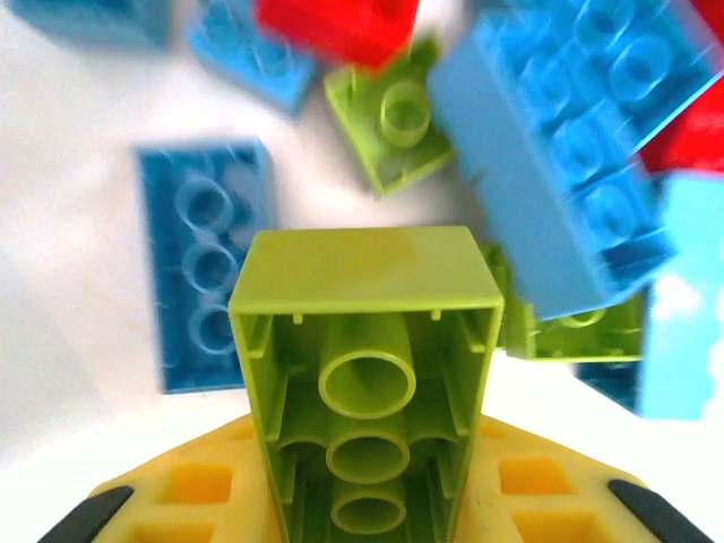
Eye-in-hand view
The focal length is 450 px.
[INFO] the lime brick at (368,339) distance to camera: 53 mm.
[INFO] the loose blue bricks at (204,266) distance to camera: 116 mm.
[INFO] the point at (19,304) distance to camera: 133 mm.
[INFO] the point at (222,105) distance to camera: 131 mm.
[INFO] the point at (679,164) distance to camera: 122 mm.
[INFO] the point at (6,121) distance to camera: 129 mm.
